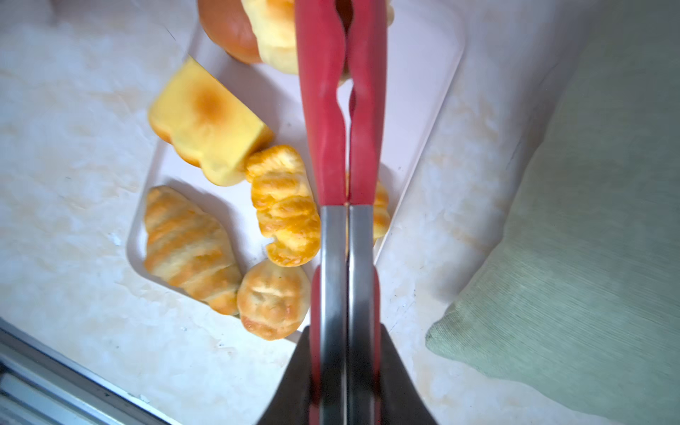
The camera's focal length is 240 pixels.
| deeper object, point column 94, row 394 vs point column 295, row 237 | point column 94, row 394 |
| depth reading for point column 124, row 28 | 26.2cm |
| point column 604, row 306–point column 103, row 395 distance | 52.4cm |
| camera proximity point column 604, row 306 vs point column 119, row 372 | point column 604, row 306 |
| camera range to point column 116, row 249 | 28.2cm |
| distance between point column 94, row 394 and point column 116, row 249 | 17.9cm |
